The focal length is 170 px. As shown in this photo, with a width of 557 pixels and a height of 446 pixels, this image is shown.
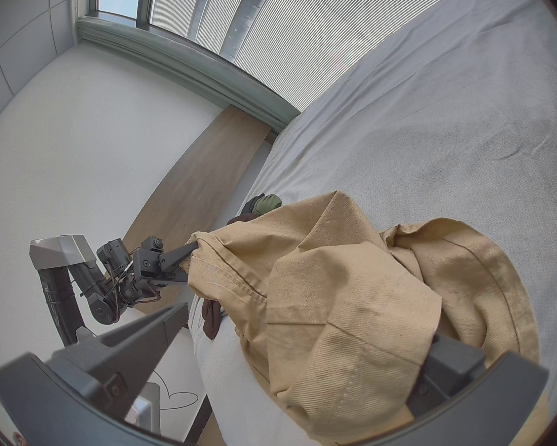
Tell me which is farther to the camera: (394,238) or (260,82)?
(260,82)

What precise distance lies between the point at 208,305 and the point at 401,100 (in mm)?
679

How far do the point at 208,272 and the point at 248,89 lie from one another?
4.247 ft

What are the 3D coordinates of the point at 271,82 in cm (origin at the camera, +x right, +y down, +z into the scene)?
(-3.6, -100.6, 103.7)

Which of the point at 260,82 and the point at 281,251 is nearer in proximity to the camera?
the point at 281,251

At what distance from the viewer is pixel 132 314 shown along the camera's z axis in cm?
65.7

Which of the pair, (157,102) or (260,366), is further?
(157,102)

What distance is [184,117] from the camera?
104.9cm

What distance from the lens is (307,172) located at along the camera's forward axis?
46.6 cm

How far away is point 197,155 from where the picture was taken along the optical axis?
0.988 m

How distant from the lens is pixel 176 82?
1.040 m

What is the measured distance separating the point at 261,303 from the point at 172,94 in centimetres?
160.3

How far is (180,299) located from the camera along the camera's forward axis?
811 mm

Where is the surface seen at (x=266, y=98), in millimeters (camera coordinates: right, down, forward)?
(-74, -881, 1066)

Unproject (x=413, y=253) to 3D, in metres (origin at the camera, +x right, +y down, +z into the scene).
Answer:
(0.112, 0.026, 0.124)

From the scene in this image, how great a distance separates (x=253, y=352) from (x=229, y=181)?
38.33 inches

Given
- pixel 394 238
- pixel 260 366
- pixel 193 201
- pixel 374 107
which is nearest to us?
pixel 394 238

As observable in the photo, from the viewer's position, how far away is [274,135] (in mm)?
1326

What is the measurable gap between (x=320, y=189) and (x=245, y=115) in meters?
1.197

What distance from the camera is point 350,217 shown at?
16.5 cm

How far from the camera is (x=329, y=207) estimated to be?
0.591 ft

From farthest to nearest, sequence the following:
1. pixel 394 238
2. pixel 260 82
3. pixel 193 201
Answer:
pixel 260 82
pixel 193 201
pixel 394 238

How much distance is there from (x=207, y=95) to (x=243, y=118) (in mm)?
372
